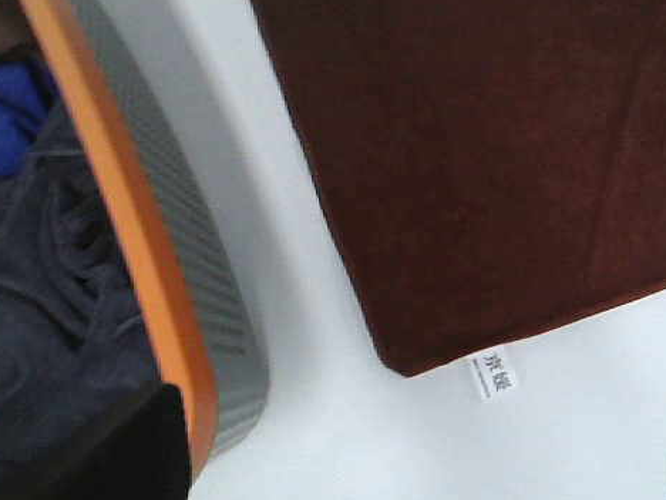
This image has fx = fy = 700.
pre-approach TCP alignment for the blue cloth at (19, 89): left: 23 cm / up: 1 cm
the label camera range: 44 cm
the label left/right from fingers: right: 4 cm
the dark grey cloth at (63, 338) forward distance from tips along the approach axis: 23 cm
